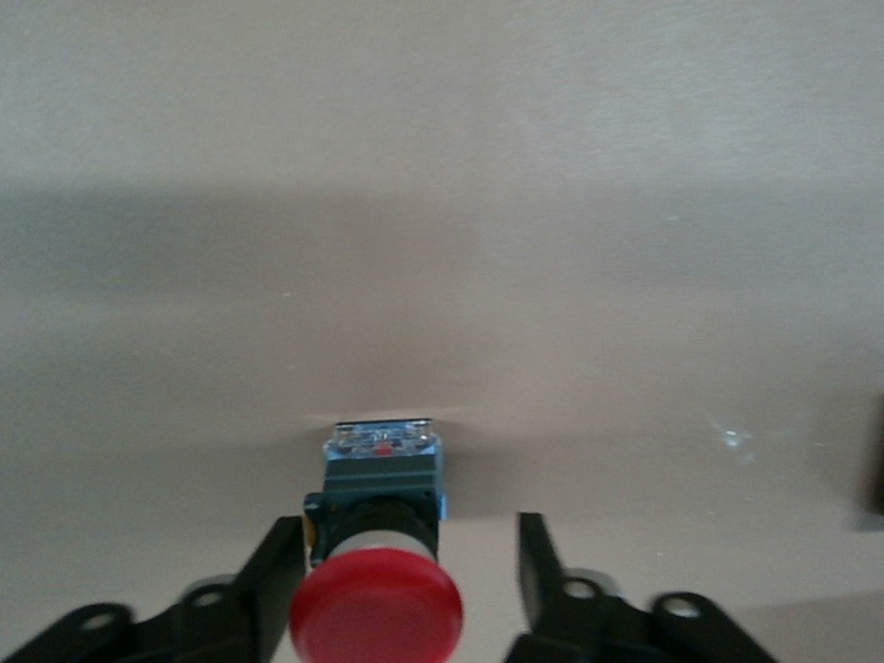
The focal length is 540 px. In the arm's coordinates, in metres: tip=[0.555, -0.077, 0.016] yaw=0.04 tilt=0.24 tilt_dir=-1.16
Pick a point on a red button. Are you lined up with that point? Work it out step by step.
Red button: pixel (375, 586)
Where the gripper would land: (410, 488)
Offset right in the picture ≈ -0.008 m
Offset up in the picture ≈ 0.026 m (as if seen from straight overhead; perspective puts the point's pixel below the landing spot)
Picture right, in the arm's axes = (cos(yaw), sin(yaw)) = (cos(0.04), sin(0.04)) = (0.999, 0.040)
Picture up, in the arm's axes = (-sin(yaw), cos(yaw)) = (-0.040, 0.999)
Move = offset right · picture right + offset up · picture up = -0.008 · (0.999, 0.040) + 0.026 · (-0.040, 0.999) = (-0.009, 0.026) m
New position = tip + move = (0.555, -0.077) + (-0.009, 0.026) = (0.546, -0.051) m
Distance to move = √((-0.009)² + 0.026²) = 0.028 m
Lined up (within 0.02 m)? 0.028 ≥ 0.02, so no
